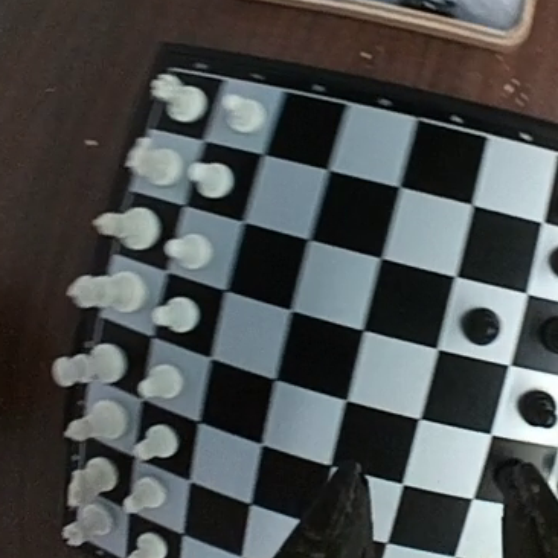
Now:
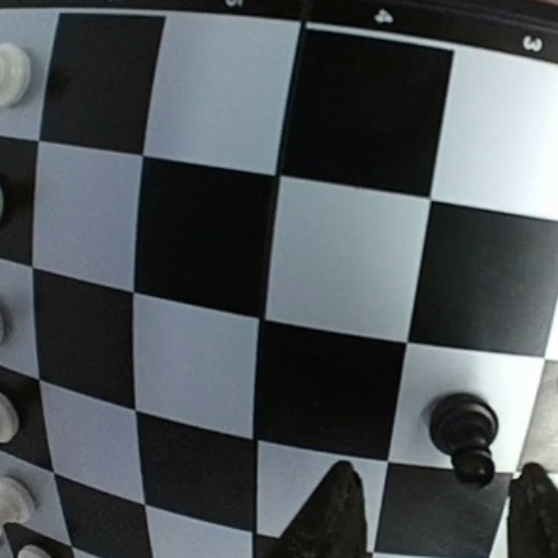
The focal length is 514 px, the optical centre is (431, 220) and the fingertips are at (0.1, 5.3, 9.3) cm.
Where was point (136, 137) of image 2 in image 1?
[323, 161]
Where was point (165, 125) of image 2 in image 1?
[341, 157]
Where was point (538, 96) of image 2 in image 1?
[528, 162]
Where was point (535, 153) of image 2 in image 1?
[525, 188]
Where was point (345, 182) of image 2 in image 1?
[431, 192]
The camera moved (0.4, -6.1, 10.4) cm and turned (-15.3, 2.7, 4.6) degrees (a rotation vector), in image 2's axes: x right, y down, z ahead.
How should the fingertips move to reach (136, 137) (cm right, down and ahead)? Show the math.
In image 1: (323, 161)
Lens distortion: too large to triangulate
Depth ≈ 10.1 cm
Right of the camera ≈ -6.6 cm
Down from the camera ≈ -1.8 cm
From the fingertips = (right, down, depth) − fingertips = (-6.6, -1.8, 10.1) − (0.1, 5.3, 9.3) = (-6.7, -7.1, 0.8) cm
Between the fingers? no
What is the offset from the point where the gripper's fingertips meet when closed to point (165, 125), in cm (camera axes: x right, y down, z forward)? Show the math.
In image 1: (341, 157)
Lens distortion: too large to triangulate
Depth ≈ 10.1 cm
Right of the camera ≈ -5.8 cm
Down from the camera ≈ -2.1 cm
From the fingertips = (right, down, depth) − fingertips = (-5.8, -2.1, 10.1) − (0.1, 5.3, 9.3) = (-5.9, -7.4, 0.8) cm
Between the fingers? no
